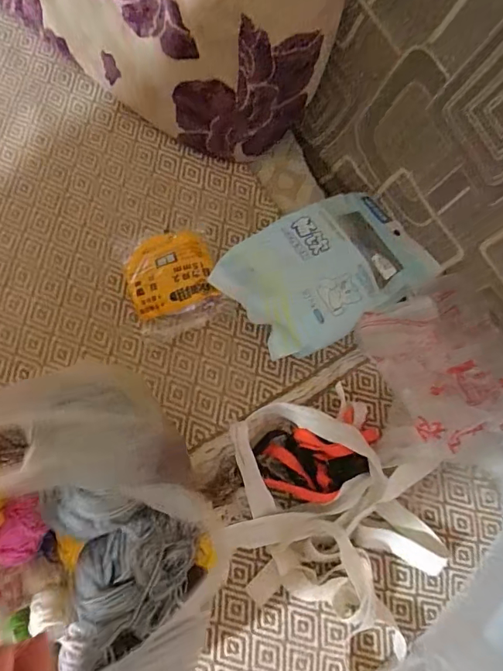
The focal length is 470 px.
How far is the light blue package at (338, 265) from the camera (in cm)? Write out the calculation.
Opposite edges: (248, 319), (397, 222)
Real span ≈ 21.4 cm
Apparent span = sqrt((397 - 248)^2 + (319 - 222)^2) = 178 px
Depth = focal length * real span / apparent span = 470 * 21.4 / 178 = 56.5 cm
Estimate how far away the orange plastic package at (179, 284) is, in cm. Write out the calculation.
Opposite edges: (156, 234), (184, 332)
Real span ≈ 12.4 cm
Apparent span = sqrt((184 - 156)^2 + (332 - 234)^2) = 102 px
Depth = focal length * real span / apparent span = 470 * 12.4 / 102 = 57.1 cm
